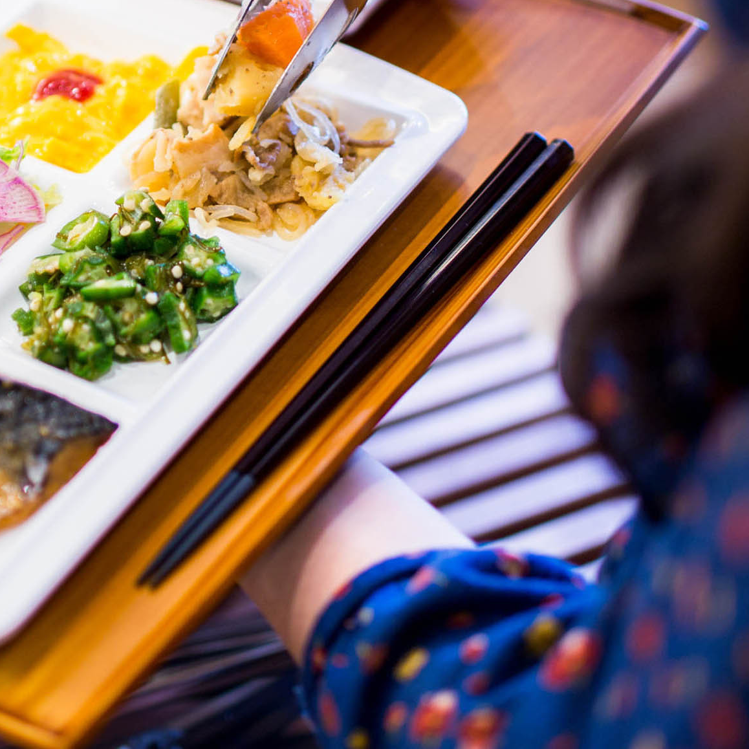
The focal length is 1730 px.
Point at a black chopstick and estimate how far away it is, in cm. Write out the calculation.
Location: (340, 358)
Edges: (145, 581), (539, 134)
Apparent span = sqrt((539 - 145)^2 + (581 - 134)^2) = 596 px
Physical span ≈ 19.7 cm
Distance = focal length * physical span / apparent span = 1730 * 19.7 / 596 = 57.2 cm
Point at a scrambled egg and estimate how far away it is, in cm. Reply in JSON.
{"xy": [61, 114], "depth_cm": 64.8}
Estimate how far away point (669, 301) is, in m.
0.477
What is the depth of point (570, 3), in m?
0.711
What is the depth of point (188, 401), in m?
0.535
